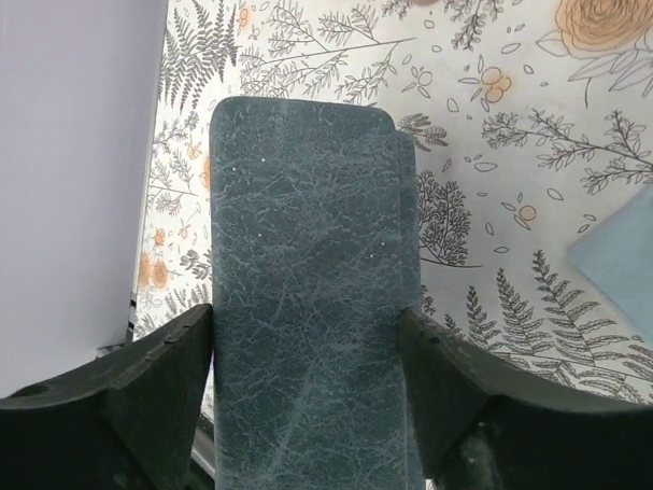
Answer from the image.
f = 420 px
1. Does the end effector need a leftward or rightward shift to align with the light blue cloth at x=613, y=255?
Right, judging by the image.
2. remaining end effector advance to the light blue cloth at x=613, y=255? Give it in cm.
Something like 3.8 centimetres.
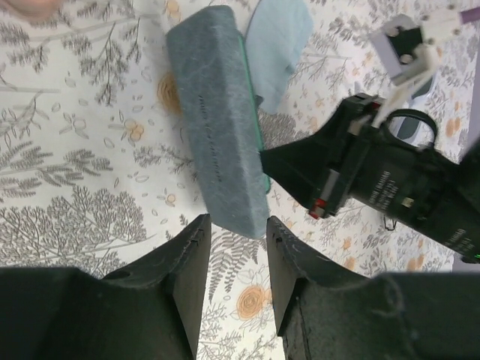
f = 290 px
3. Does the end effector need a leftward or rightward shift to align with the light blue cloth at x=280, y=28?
Right, judging by the image.
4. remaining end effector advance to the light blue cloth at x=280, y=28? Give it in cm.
Something like 25.1 centimetres.
